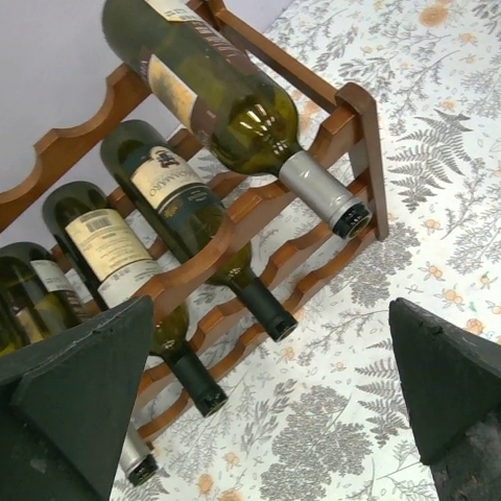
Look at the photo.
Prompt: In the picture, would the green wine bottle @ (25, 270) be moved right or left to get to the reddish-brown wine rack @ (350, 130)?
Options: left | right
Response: right

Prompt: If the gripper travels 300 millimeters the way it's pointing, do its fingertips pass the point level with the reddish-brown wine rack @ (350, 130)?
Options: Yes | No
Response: Yes

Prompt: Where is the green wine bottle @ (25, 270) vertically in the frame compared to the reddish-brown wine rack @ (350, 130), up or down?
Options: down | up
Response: down

